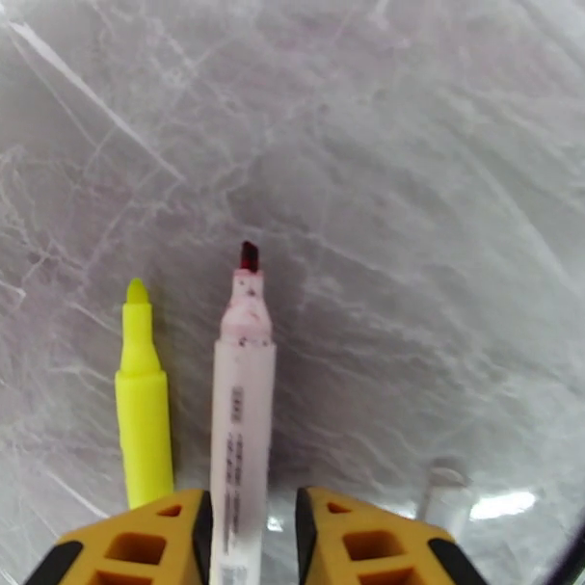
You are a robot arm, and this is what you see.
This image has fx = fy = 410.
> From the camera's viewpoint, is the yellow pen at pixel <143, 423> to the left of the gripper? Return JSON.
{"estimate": true}
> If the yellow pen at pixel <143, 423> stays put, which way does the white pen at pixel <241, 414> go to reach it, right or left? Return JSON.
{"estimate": "left"}
